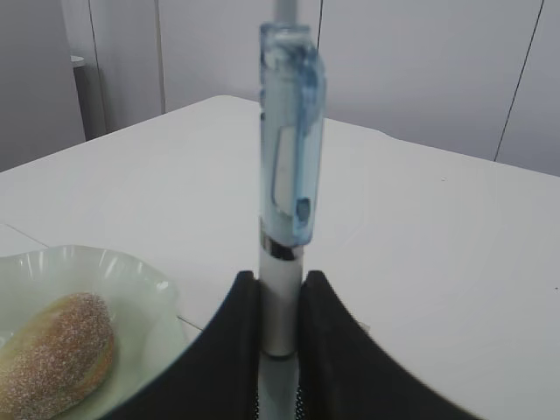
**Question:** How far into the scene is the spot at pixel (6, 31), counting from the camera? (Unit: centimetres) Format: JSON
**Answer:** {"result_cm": 106.3}

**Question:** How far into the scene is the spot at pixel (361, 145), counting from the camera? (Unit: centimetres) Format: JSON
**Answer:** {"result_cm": 82.9}

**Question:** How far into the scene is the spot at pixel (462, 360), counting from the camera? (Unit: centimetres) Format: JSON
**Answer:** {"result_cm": 38.4}

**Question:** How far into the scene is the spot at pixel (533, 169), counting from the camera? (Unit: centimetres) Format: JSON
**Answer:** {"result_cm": 84.0}

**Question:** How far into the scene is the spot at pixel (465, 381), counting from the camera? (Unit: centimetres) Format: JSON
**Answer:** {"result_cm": 36.4}

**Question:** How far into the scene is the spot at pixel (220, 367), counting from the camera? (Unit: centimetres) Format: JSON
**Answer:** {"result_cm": 7.3}

